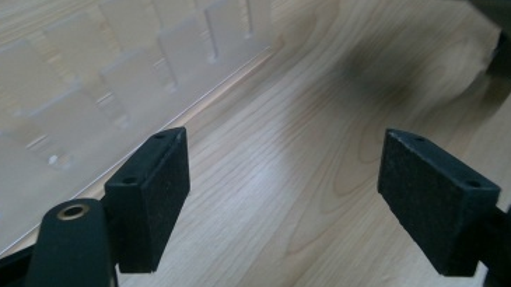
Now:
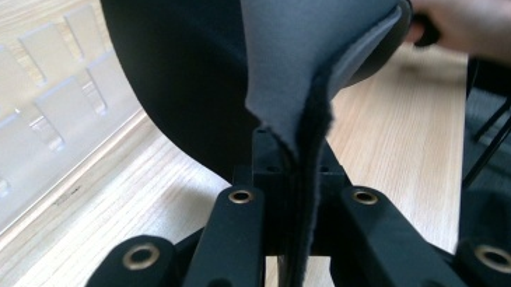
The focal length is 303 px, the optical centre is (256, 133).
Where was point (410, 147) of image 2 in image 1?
out of view
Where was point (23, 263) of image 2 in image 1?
hidden
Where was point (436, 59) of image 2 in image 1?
out of view
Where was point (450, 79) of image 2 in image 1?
out of view
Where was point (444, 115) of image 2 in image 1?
out of view
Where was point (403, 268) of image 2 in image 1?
on the gripper
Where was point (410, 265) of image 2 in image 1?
on the gripper
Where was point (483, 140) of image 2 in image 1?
out of view
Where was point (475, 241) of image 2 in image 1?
on the gripper
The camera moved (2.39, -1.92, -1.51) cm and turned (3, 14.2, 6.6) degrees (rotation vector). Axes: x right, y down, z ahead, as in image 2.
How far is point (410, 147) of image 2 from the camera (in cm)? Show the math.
Match in image 1: out of view, so can't triangulate
Estimated depth ≈ 25.9 cm
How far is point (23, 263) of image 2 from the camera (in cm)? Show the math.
Match in image 1: hidden, so can't triangulate
Estimated depth ≈ 17.6 cm
